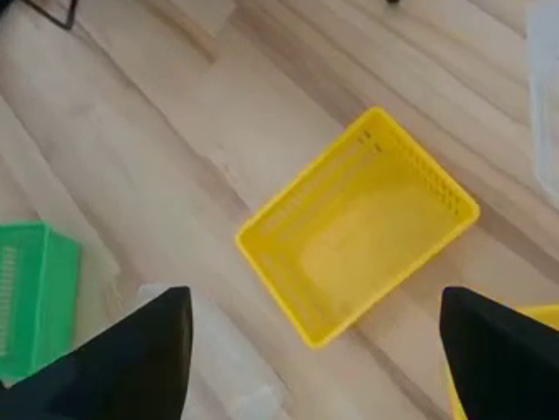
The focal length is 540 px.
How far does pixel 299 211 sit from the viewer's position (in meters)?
0.447

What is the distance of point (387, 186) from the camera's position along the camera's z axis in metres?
0.443

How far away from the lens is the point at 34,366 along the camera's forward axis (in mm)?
493

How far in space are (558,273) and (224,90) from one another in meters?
0.337

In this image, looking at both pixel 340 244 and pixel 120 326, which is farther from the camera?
pixel 340 244

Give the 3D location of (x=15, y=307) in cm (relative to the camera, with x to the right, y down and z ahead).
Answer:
(-29.1, 10.8, 58.5)

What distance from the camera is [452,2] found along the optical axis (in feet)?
1.493

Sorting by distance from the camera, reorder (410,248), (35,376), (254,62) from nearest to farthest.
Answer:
(35,376)
(410,248)
(254,62)

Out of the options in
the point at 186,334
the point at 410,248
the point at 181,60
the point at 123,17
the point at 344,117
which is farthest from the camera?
the point at 123,17

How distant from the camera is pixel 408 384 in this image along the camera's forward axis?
1.331 feet

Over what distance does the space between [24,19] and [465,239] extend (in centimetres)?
61.4

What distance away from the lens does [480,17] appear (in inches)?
17.41

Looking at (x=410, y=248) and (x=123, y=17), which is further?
(x=123, y=17)

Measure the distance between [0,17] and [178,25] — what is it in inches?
11.98

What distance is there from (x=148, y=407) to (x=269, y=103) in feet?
1.482

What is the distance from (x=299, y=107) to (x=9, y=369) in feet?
1.252

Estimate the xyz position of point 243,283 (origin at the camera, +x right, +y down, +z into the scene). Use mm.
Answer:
(-33, 66, 481)

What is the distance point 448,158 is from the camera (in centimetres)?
43.0

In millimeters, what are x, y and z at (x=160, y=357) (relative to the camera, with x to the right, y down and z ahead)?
(-18, 22, 81)

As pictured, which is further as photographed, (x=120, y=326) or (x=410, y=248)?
(x=410, y=248)

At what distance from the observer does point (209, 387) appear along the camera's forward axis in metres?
0.473

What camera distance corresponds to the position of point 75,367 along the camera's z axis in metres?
0.069

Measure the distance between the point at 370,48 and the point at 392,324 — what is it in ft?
0.783
